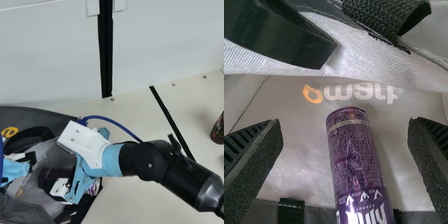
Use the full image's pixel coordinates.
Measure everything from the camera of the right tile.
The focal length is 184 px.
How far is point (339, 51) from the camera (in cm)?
12.7
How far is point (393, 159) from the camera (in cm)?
22.6
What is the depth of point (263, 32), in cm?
8.8
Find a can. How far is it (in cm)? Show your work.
Pixel: (356, 163)
Endpoints: (331, 169), (379, 164)
Size in the image = sqrt((379 - 331)^2 + (169 - 164)^2) = 48 px
Real size: about 5.3 cm
Distance from the camera = focal length * real size / size in the image = 184 * 5.3 / 48 = 20.3 cm
